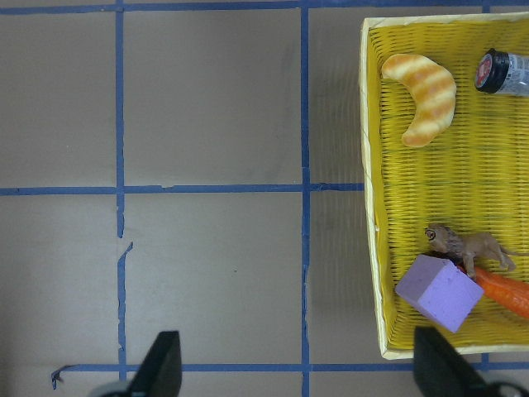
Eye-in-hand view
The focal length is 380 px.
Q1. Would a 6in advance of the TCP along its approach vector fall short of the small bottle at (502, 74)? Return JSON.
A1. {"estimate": true}

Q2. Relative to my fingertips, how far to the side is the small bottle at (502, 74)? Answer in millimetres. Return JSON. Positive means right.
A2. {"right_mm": 257}

